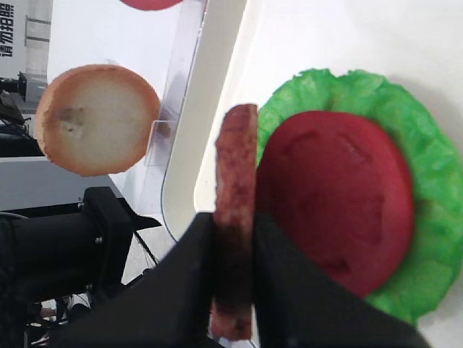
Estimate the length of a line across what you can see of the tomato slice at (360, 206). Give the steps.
Real size ≈ 7.7 cm
Opposite edges: (277, 128), (407, 251)
Size in the image = √((407 − 277)² + (251 − 128)²) = 179 px
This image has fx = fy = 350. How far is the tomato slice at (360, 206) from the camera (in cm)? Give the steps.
Depth = focal length × real size ÷ size in the image = 350 × 7.7 ÷ 179 = 15.1 cm
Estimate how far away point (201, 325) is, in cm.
8.4
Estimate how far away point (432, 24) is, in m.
0.147
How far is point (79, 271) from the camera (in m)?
0.385
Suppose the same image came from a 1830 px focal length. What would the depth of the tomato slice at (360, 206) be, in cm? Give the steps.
Depth = focal length × real size ÷ size in the image = 1830 × 7.7 ÷ 179 = 78.7 cm
